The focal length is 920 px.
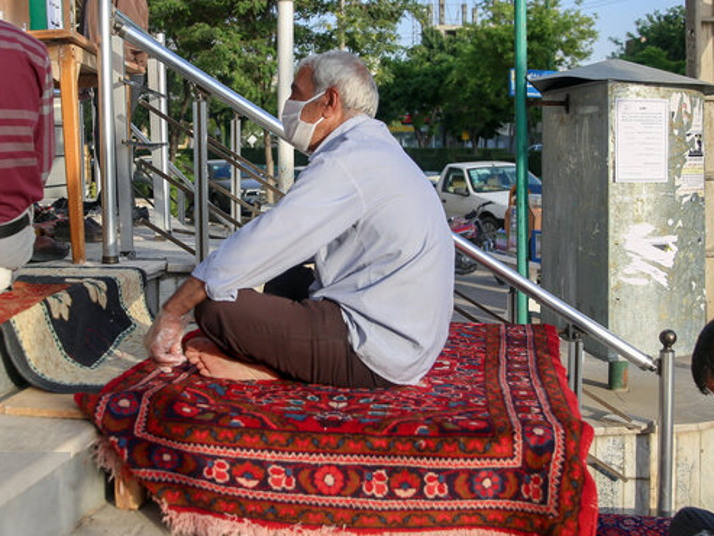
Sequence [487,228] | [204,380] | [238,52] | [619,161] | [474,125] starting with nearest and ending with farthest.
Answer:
[204,380] → [619,161] → [487,228] → [238,52] → [474,125]

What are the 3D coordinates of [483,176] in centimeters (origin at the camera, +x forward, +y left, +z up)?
(1919, -257, 190)

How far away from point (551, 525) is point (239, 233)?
119cm

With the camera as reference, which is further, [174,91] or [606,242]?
[174,91]

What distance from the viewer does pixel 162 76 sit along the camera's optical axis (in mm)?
7428

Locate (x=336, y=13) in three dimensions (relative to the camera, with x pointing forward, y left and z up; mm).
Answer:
(21613, 491, 5996)

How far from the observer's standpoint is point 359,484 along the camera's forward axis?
2.55 metres

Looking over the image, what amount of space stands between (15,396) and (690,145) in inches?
173

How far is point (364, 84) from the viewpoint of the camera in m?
3.13

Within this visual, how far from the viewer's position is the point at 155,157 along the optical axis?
22.9 feet

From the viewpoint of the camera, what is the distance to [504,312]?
10.2 metres

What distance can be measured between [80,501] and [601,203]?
383 cm

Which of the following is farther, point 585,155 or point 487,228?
point 487,228

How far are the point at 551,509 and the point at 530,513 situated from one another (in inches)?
2.2

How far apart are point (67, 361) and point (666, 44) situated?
164 feet

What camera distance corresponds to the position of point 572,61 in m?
28.9

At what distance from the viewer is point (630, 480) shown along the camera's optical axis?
472 cm

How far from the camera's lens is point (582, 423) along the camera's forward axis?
9.10 feet

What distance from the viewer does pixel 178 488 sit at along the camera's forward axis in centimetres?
257

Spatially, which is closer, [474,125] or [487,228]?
[487,228]

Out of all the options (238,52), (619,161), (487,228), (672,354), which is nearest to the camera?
(672,354)

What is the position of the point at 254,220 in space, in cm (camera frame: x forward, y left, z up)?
(273, 31, 14)

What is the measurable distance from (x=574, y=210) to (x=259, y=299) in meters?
3.38
